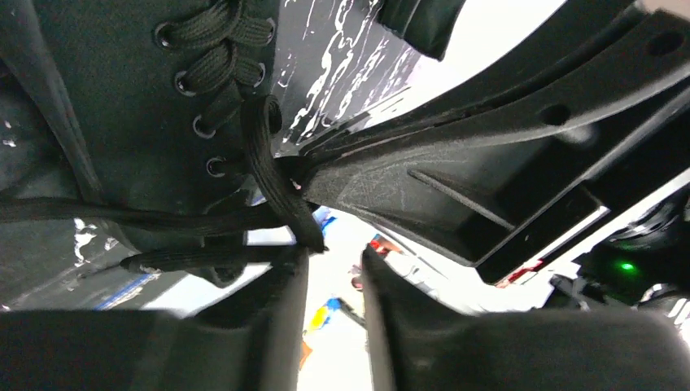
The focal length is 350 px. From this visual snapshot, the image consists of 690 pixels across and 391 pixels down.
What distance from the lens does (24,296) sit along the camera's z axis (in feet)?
0.611

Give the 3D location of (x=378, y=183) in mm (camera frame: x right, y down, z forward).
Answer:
(14, -5, 119)

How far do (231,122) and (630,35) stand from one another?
0.131 meters

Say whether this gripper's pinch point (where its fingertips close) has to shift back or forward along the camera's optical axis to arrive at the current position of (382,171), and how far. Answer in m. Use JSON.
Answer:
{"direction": "back", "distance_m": 0.034}

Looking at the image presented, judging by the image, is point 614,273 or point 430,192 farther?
point 614,273

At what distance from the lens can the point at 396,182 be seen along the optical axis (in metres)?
0.121

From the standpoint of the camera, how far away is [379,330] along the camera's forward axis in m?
0.081

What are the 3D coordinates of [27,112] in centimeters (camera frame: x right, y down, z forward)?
(-11.1, -3.1, 12.4)

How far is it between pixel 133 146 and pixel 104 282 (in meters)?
0.177

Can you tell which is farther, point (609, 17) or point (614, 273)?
point (614, 273)

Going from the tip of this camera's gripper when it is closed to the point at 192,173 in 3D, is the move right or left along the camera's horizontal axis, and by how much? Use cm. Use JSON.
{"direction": "left", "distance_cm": 5.3}

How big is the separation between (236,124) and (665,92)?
0.137 meters

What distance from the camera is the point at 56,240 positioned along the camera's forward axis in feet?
0.581

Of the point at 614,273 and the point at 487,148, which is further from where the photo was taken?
the point at 614,273

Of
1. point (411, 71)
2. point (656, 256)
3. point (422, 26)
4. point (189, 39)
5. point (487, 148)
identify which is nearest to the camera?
point (189, 39)

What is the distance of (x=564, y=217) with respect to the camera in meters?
0.124

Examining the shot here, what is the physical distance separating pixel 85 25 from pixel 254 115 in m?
0.047

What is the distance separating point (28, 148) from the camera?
0.436 feet

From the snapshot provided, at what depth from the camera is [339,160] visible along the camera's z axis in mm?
112

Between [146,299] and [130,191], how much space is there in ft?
0.748

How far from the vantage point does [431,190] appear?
12.8 centimetres

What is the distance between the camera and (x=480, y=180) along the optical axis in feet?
0.430

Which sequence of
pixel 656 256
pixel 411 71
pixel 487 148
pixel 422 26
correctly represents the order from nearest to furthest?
pixel 487 148 → pixel 656 256 → pixel 422 26 → pixel 411 71

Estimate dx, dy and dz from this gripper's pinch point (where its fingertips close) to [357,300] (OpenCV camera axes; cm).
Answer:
(16.5, 85.4, 288.6)

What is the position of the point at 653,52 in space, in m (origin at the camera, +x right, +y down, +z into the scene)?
(0.091, -0.042, 0.101)

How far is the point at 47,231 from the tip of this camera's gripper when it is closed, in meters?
0.140

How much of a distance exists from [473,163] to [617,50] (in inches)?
2.09
